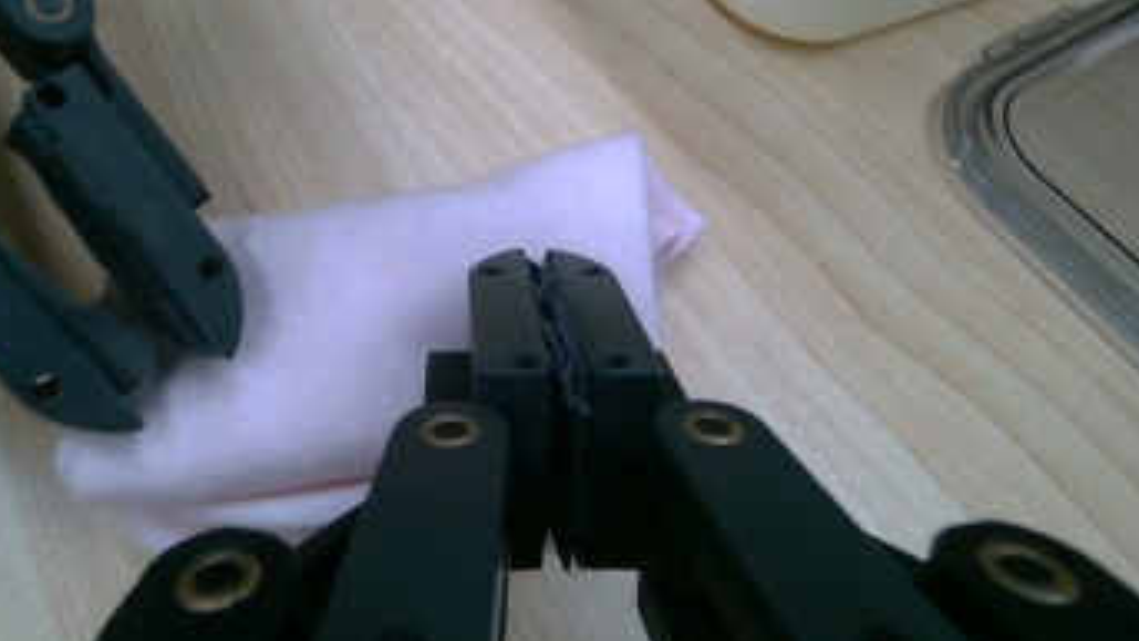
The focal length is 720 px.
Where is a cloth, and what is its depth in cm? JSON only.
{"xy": [254, 453], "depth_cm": 9.1}
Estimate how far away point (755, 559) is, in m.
0.049
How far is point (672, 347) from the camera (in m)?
0.134
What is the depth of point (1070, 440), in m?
0.135
